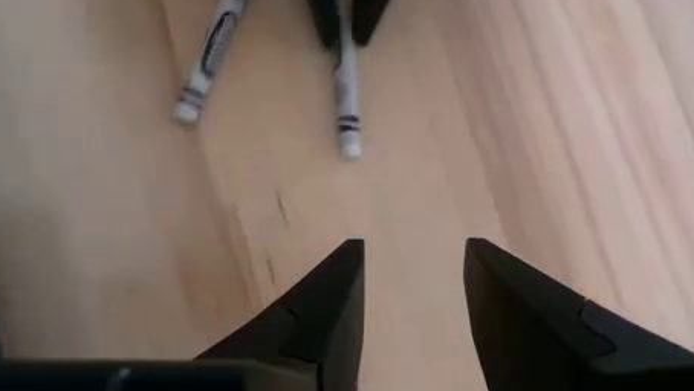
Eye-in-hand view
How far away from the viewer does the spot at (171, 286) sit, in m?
0.172

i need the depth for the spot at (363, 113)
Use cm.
20.5

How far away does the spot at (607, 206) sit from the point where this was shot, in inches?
9.4

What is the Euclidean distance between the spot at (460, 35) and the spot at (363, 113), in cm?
6.6

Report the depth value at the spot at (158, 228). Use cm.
17.4

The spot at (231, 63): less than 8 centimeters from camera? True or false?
False

